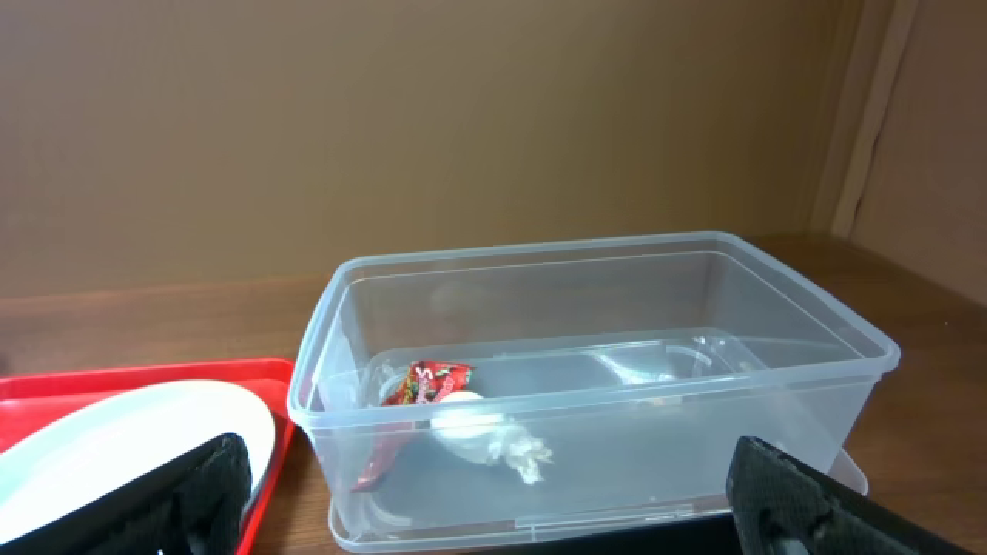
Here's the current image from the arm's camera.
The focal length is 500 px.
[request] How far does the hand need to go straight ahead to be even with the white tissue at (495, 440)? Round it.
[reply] 12 cm from the fingertips.
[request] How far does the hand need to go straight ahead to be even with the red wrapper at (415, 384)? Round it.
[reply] 24 cm from the fingertips.
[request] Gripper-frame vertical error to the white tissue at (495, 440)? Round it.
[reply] It's 10 cm down in the gripper's frame.
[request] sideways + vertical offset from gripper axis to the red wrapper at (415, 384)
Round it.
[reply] Move 6 cm to the left and 17 cm down.
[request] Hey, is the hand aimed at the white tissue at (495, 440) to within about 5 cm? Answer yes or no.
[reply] No.
